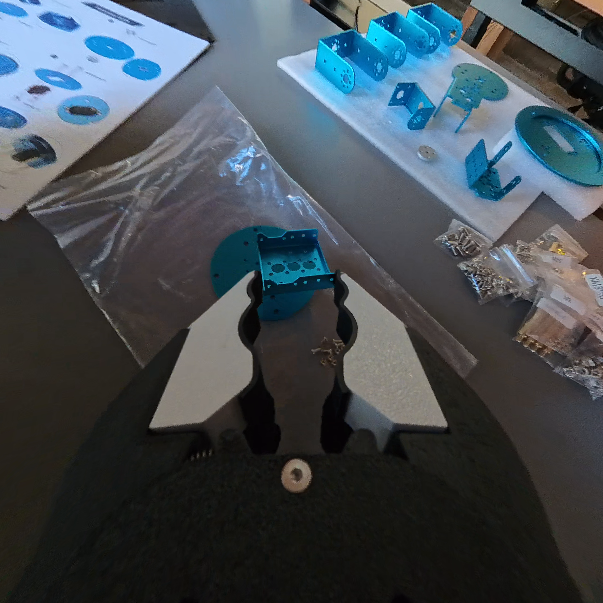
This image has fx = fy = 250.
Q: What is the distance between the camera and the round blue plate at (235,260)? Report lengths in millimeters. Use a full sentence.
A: The round blue plate at (235,260) is at a depth of 190 mm.
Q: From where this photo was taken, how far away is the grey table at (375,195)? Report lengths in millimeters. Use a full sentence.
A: The grey table at (375,195) is at a depth of 239 mm.
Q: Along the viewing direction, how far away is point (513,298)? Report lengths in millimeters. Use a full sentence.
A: The distance between the lens and point (513,298) is 213 mm.
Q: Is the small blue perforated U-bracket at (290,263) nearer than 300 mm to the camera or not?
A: yes
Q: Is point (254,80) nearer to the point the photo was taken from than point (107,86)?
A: no
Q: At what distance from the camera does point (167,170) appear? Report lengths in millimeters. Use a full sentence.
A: The depth at point (167,170) is 210 mm.
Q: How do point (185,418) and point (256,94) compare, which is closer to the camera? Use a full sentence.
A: Looking at point (185,418) and point (256,94), the camera sits closer to point (185,418).
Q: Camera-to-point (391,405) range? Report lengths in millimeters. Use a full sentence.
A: Relative to the camera, point (391,405) sits at a depth of 67 mm.
